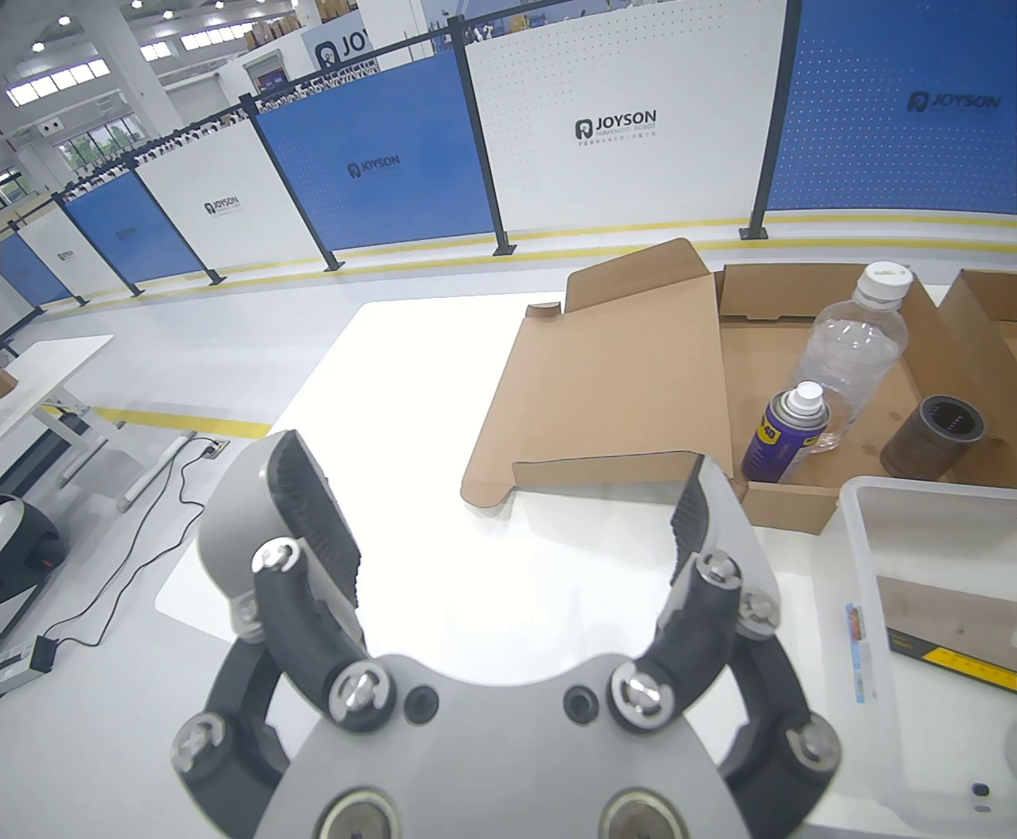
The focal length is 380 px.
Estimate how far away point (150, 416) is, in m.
2.22
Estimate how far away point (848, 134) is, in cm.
159.4
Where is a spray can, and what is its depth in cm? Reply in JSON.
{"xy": [796, 415], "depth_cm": 28.5}
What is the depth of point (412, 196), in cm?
245.7
